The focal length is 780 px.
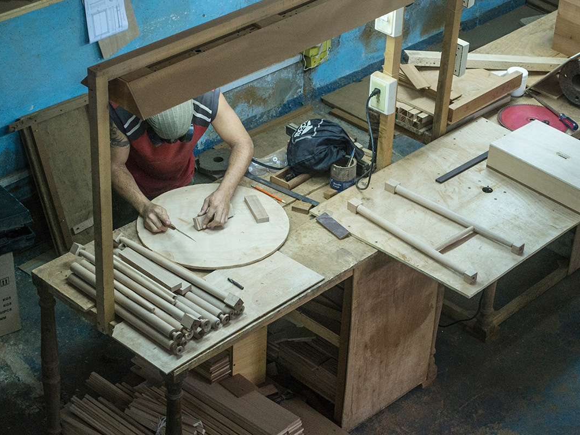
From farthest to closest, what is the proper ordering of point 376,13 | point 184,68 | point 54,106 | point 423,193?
point 54,106, point 423,193, point 376,13, point 184,68

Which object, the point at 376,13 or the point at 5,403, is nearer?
the point at 376,13

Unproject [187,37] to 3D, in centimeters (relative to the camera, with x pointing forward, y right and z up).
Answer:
(268, -35, 62)

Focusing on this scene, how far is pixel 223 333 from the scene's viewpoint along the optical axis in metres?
3.11

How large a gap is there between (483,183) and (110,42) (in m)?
2.78

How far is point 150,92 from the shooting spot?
2.66m

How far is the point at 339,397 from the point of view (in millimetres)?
4172

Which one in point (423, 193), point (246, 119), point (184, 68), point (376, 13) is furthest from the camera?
point (246, 119)

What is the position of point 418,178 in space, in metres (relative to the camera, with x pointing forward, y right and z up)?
(4.03, 0.66, 0.20)

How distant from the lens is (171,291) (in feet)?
10.6

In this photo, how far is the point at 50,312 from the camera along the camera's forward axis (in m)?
3.54

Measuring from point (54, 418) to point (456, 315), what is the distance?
8.17 ft

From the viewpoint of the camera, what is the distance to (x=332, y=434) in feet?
13.3

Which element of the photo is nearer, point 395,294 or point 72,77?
point 395,294

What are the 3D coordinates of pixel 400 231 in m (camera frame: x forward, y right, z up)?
(3.62, 0.51, -0.06)

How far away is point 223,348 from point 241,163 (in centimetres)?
126

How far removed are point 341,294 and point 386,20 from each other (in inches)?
56.2

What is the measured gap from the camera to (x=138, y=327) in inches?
121

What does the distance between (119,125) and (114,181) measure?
1.09ft

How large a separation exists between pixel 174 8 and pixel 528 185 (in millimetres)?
2912

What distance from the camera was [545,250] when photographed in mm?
5577

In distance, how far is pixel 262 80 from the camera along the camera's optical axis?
6.45 metres
